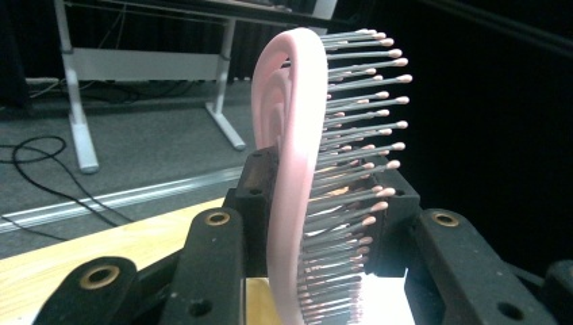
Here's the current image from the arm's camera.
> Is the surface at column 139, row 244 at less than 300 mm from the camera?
No
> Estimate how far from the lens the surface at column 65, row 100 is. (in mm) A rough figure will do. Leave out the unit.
1609
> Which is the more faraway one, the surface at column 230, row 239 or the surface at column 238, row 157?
surface at column 238, row 157
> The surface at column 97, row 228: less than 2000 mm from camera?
Yes
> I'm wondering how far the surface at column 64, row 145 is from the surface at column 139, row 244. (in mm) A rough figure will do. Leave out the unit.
1266
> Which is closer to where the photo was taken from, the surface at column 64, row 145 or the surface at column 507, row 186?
surface at column 507, row 186
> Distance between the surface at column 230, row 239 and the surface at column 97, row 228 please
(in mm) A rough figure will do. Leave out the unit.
1277
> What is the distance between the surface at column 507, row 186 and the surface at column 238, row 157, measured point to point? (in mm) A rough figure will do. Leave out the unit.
1206
